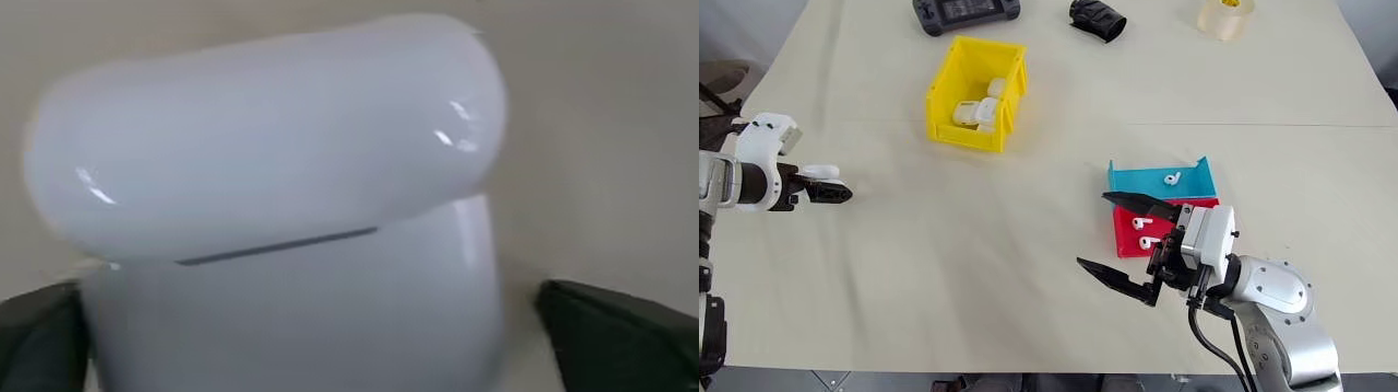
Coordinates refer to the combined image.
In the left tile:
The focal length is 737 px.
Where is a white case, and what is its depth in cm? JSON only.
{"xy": [278, 241], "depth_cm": 7.8}
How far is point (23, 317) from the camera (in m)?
0.078
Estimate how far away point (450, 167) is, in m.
0.074
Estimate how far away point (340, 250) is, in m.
0.083
